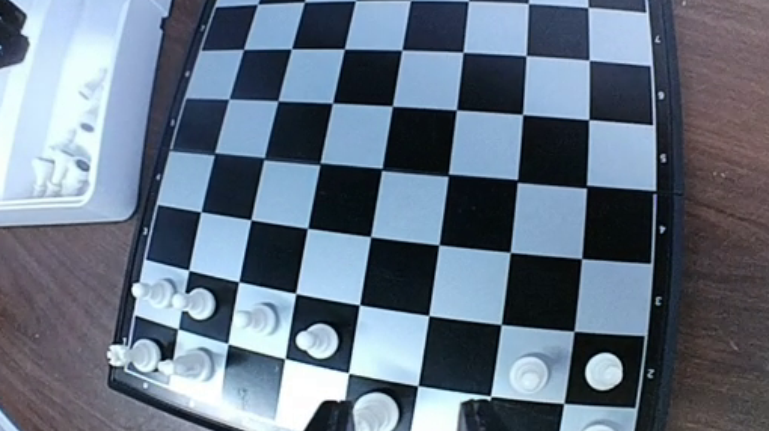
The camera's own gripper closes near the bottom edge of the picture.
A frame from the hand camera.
Tell me whether the white pawn at pixel (199,305) sits left of the fingers. yep
Gripper aimed at the board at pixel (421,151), within 30 millimeters? yep
I want to know how far the white pawn at pixel (199,305) is from the camera. Use millimeters. 230 millimeters from the camera.
What depth would a depth sensor at the camera report for the board? Use millimeters. Roughly 239 millimeters from the viewpoint.
